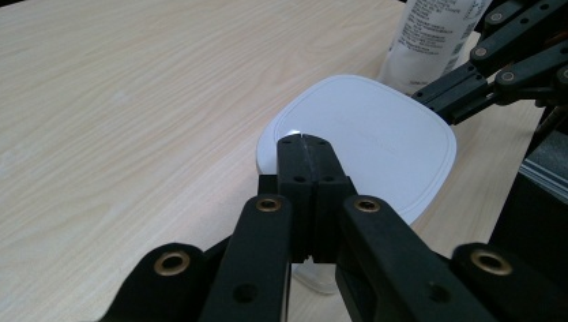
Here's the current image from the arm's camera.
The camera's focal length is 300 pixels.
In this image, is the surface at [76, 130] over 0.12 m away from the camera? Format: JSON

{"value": true}

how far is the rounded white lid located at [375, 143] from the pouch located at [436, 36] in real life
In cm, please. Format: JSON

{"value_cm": 22.0}

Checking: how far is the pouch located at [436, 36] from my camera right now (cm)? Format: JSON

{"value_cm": 27.7}

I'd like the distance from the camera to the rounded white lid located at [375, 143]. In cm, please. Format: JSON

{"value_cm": 12.0}

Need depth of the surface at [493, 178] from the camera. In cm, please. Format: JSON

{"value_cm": 27.2}

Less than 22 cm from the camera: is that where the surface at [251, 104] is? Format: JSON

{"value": false}

